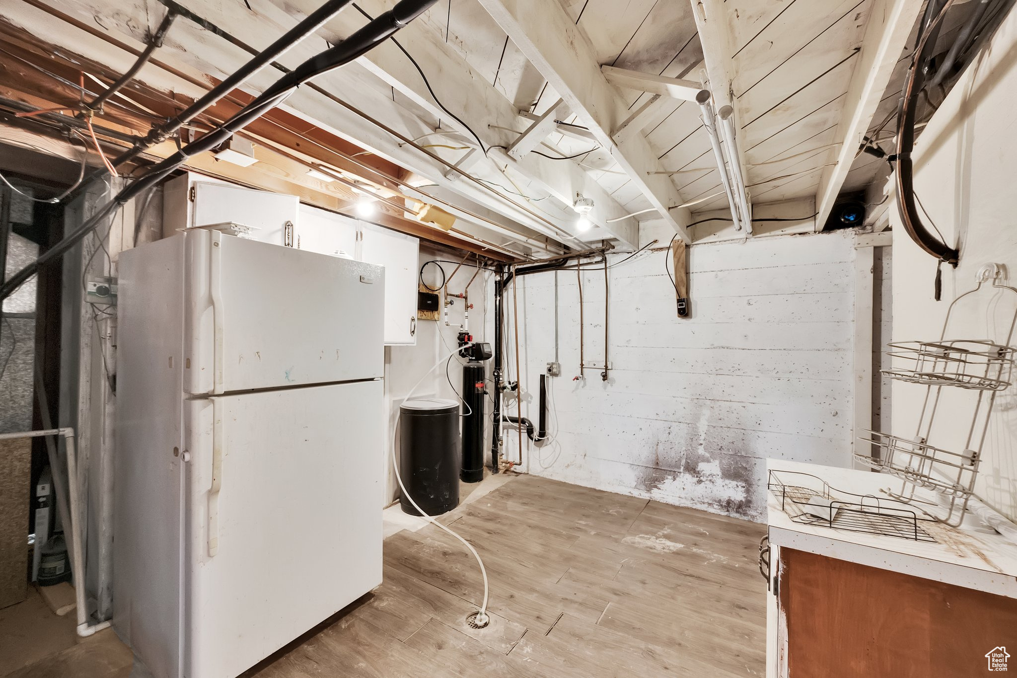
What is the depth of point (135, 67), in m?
1.020
